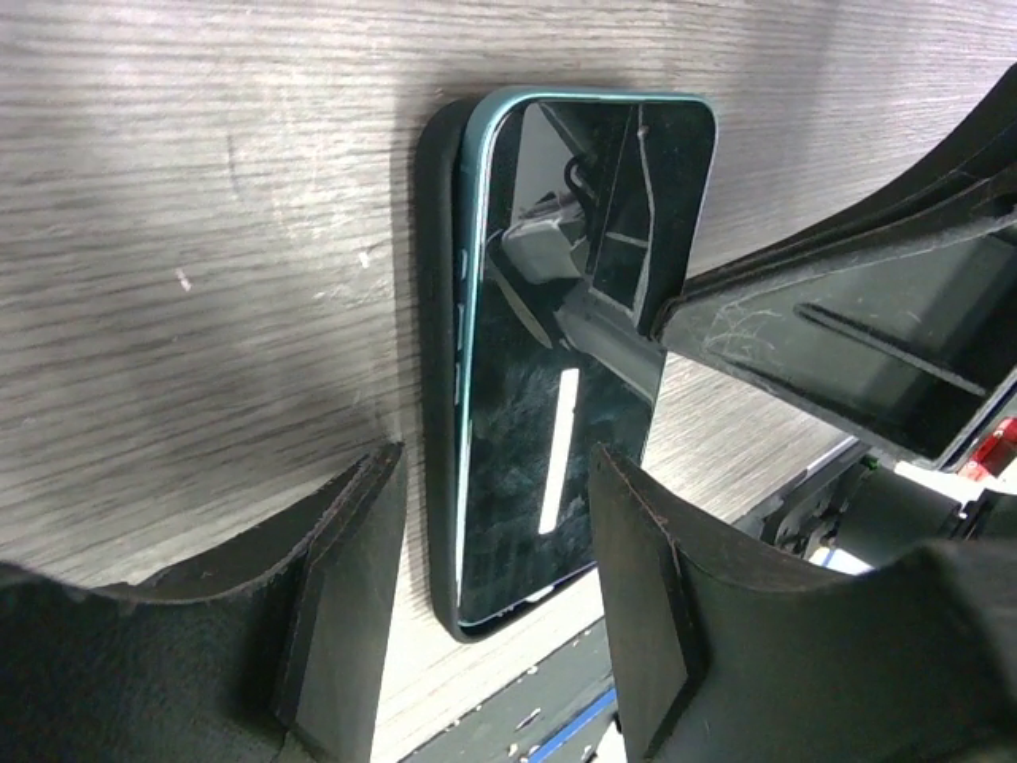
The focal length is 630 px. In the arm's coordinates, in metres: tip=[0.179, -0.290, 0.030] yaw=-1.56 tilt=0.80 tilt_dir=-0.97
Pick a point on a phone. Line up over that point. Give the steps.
Phone: at (560, 197)
Going straight down, the gripper lands at: (481, 451)
Offset right in the picture ≈ 0.019 m
Offset up in the picture ≈ 0.060 m
Picture right, in the arm's axes = (cos(yaw), sin(yaw)) = (cos(-1.56), sin(-1.56)) = (0.011, -1.000)
Picture up, in the arm's axes = (-sin(yaw), cos(yaw)) = (1.000, 0.011)
Move = offset right · picture right + offset up · picture up = 0.019 · (0.011, -1.000) + 0.060 · (1.000, 0.011) = (0.060, -0.018) m
New position = tip + move = (0.179, -0.290) + (0.060, -0.018) = (0.239, -0.308) m
Length of the move = √(0.060² + (-0.018)²) = 0.063 m
Already lined up (within 0.02 m)? 0.063 ≥ 0.02, so no
